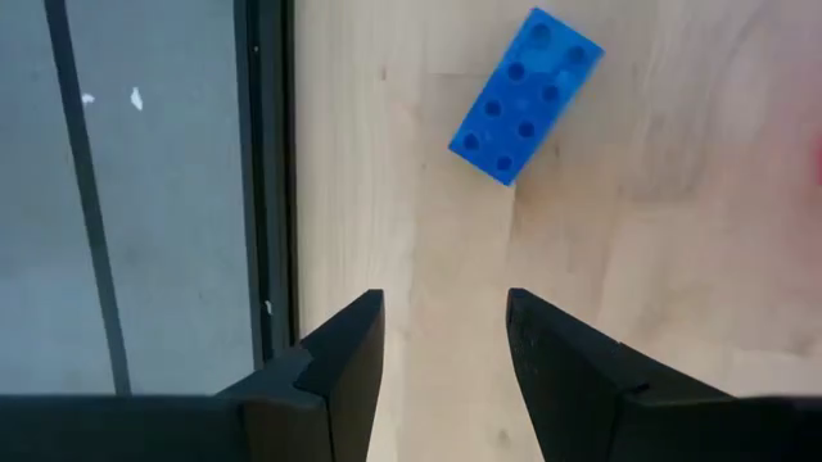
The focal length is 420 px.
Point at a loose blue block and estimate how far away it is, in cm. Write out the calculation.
Pixel: (525, 95)
Opposite edges: (491, 76), (556, 118)
Apparent size = sqrt((556 - 491)^2 + (118 - 76)^2) = 77 px
True size ≈ 3.1 cm
Distance from the camera = focal length * true size / apparent size = 420 * 3.1 / 77 = 16.9 cm
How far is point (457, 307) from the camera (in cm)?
21.8
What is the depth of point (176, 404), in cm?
3.5
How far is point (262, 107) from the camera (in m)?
0.194
